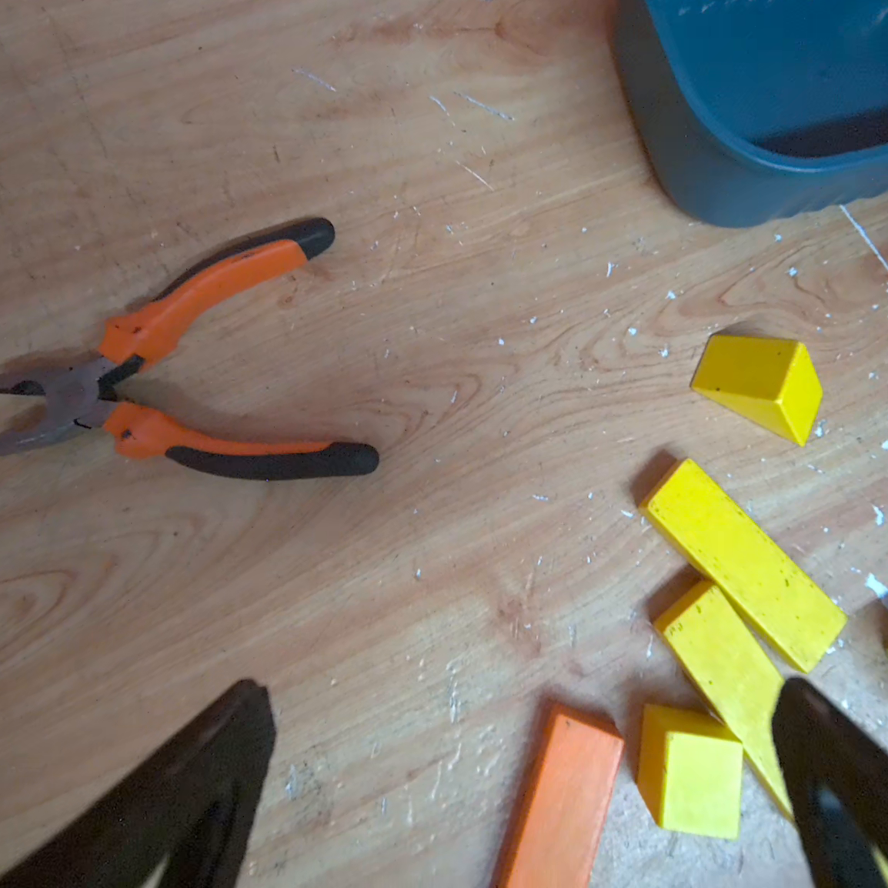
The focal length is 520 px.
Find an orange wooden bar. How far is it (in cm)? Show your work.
Location: (560, 796)
Edge pixels: (523, 794), (606, 817)
Size in the image = √((606 − 523)² + (817 − 794)²) = 86 px
Actual size ≈ 3.3 cm
Depth = focal length × actual size ÷ size in the image = 520 × 3.3 ÷ 86 = 20.0 cm
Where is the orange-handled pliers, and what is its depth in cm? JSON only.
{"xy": [138, 430], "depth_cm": 20.6}
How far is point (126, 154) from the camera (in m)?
0.252
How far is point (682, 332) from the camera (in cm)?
25.1
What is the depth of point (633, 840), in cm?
20.8
